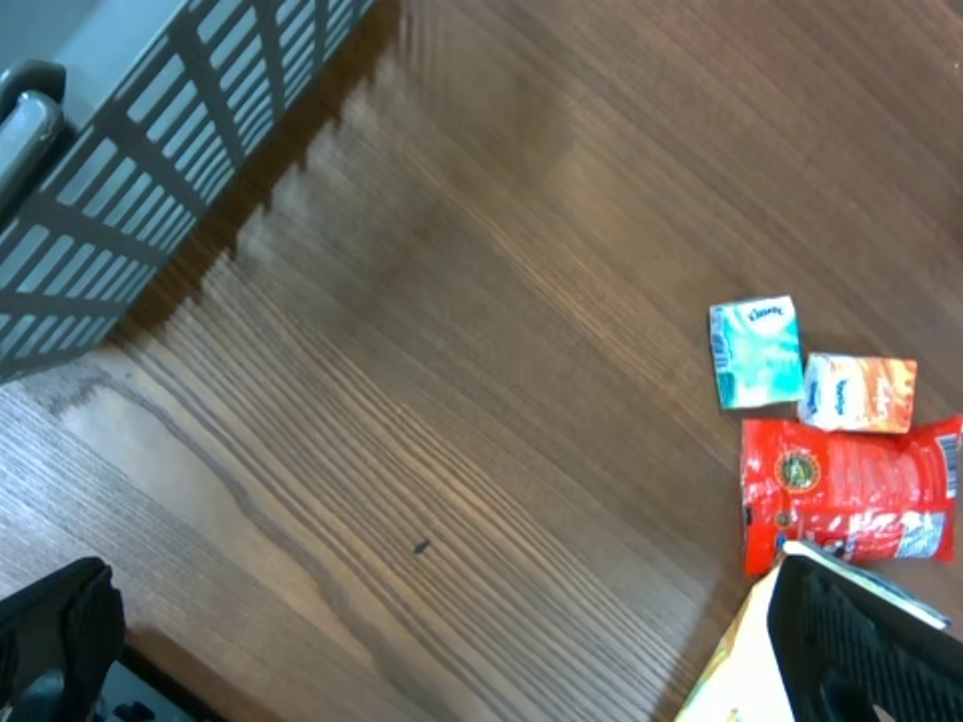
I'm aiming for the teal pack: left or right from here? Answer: right
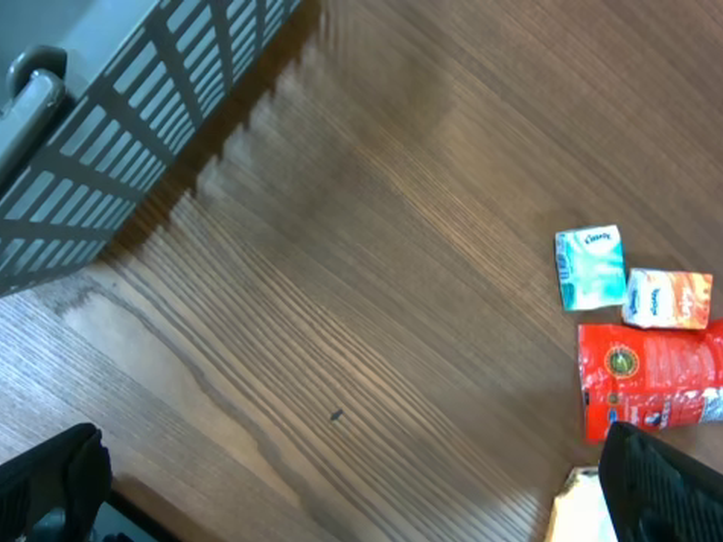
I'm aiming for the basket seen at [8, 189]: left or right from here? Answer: left
